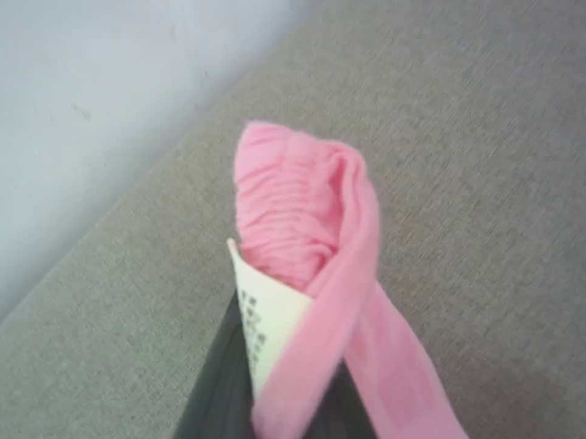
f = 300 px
What's the depth to pixel (199, 311)? Measure in meters.

0.187

Tell me the distance from the viewpoint to pixel (575, 338). Measure in meters.

0.163

Along the viewing direction, how far away is pixel (83, 273)? Measure in meters.

0.209

From this vantage point, how far off is pixel (137, 380)? Measure in meters.

0.176

Pixel (125, 144) vs pixel (542, 101): is the first one farther from the camera? Write 1 for yes and 0 for no.

1

depth from camera for pixel (2, 402)
Measure in meters.

0.182

